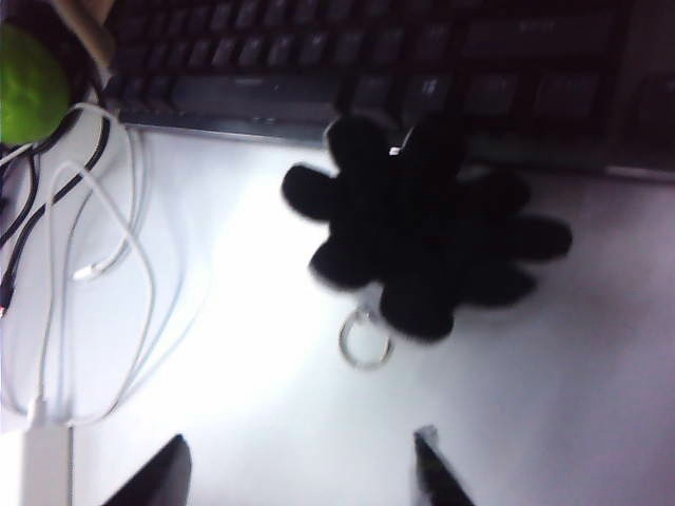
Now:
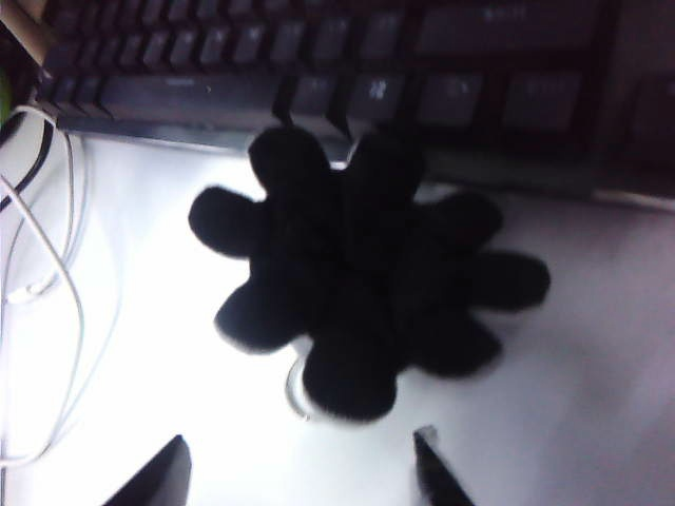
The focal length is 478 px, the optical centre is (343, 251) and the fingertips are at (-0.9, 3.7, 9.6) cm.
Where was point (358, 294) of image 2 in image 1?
[417, 249]
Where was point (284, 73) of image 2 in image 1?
[344, 73]
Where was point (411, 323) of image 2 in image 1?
[462, 270]
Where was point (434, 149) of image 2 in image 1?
[476, 135]
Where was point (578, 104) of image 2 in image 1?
[596, 98]
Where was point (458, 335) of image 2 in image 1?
[501, 277]
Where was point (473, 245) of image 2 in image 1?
[509, 211]
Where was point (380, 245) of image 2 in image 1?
[433, 212]
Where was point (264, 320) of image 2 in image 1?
[348, 267]
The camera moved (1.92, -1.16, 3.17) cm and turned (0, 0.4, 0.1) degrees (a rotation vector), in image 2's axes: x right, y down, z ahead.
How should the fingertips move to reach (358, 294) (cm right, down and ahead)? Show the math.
Same point in image 1: (417, 249)
Lens distortion: small
With the camera's turn undone = (417, 249) rotated by (0, -0.4, -0.1) degrees = (414, 249)
Shift in x = 414 - 358 = 56 px
Pixels from centre = 414 - 343 = 71 px
Depth = (focal length · move right - pixels from centre · move ahead) / shift = (478 · 1.92 - 71 · 3.17) / 56 = (917.76 - 225.07) / 56 = 692.69 / 56 = 12.4 cm
Right of the camera = (x - centre x) · depth / focal length = (358 - 343) · 12.4 / 478 = 0.4 cm
Down from the camera = (y - centre y) · depth / focal length = (294 - 251) · 12.4 / 478 = 1.1 cm
From the fingertips = (right, down, depth) - fingertips = (0.4, 1.1, 12.4) - (-0.9, 3.7, 9.6) = (1.3, -2.6, 2.8) cm
Between the fingers? no
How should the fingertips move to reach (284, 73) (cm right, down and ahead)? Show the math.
Same point in image 1: (344, 73)
Lens distortion: small
With the camera's turn undone = (344, 73) rotated by (0, -0.4, -0.1) degrees = (340, 73)
Shift in x = 340 - 284 = 56 px
Pixels from centre = 340 - 343 = -3 px
Depth = (focal length · move right - pixels from centre · move ahead) / shift = (478 · 1.92 - (-3) · 3.17) / 56 = (917.76 - (-9.51)) / 56 = 927.27 / 56 = 16.6 cm
Right of the camera = (x - centre x) · depth / focal length = (284 - 343) · 16.6 / 478 = -2.0 cm
Down from the camera = (y - centre y) · depth / focal length = (73 - 251) · 16.6 / 478 = -6.2 cm
From the fingertips = (right, down, depth) - fingertips = (-2.0, -6.2, 16.6) - (-0.9, 3.7, 9.6) = (-1.1, -9.9, 7.0) cm
Between the fingers? no
